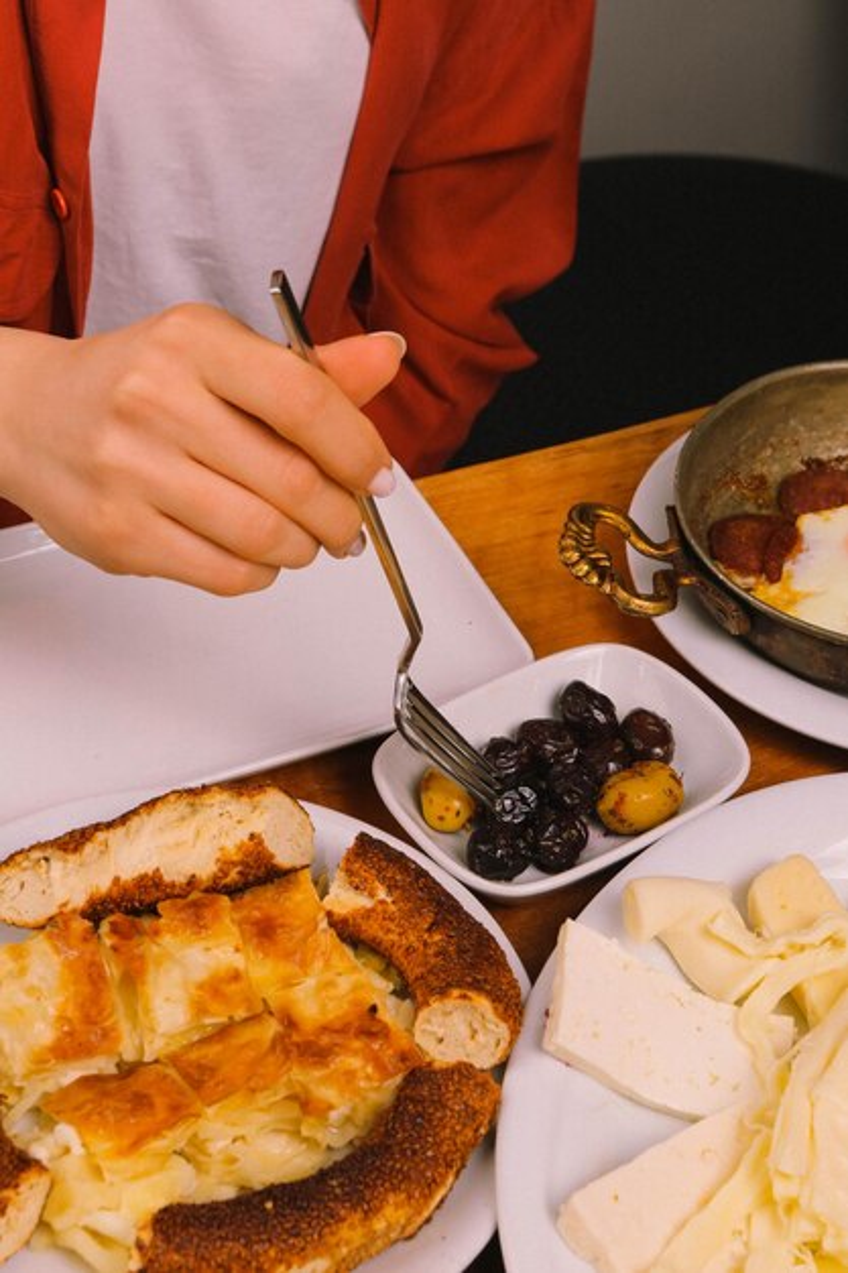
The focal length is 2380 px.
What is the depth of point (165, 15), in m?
0.863
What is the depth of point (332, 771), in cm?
79.1
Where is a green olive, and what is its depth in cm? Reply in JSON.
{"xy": [639, 798], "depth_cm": 74.5}
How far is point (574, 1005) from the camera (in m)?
0.674
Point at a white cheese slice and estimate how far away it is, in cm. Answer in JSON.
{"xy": [649, 1029], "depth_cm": 67.5}
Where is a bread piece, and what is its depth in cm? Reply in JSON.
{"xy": [430, 952], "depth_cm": 68.6}
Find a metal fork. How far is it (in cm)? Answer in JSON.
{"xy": [405, 690], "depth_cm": 75.1}
